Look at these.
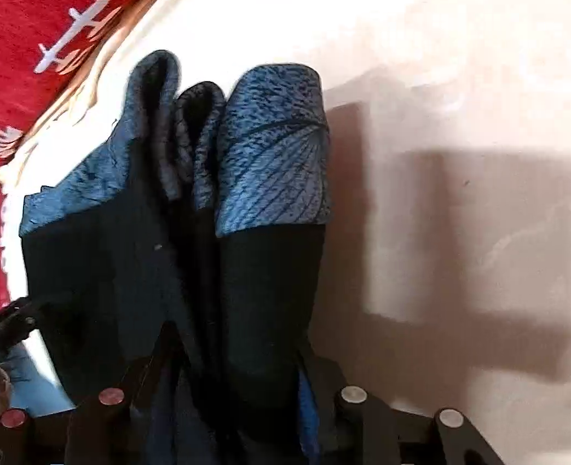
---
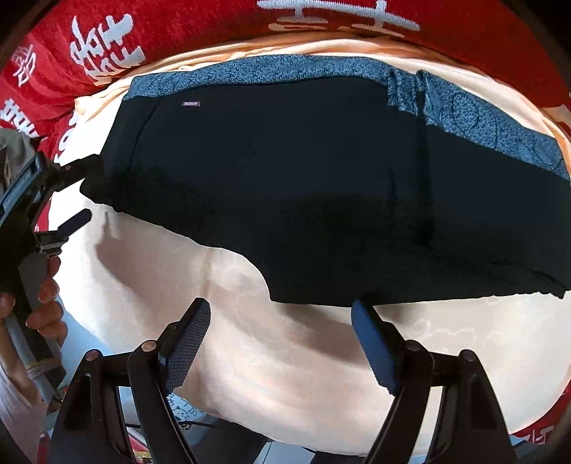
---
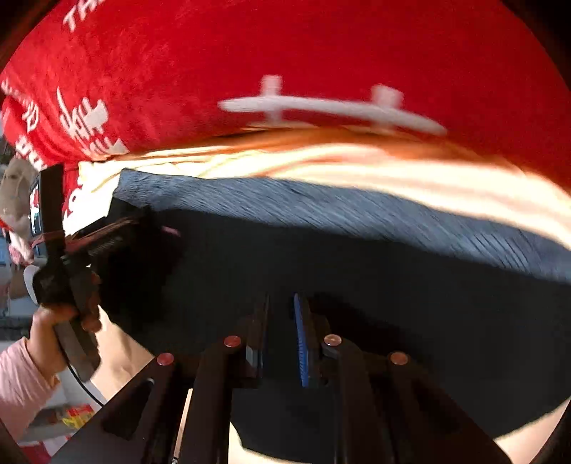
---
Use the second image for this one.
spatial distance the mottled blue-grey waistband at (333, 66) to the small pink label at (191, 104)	142 mm
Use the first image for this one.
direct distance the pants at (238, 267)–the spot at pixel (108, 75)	329 mm
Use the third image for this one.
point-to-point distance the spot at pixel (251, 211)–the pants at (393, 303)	124 mm
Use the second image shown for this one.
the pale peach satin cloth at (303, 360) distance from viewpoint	152 mm
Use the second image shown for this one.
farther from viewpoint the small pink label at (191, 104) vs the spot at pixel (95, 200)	the spot at pixel (95, 200)
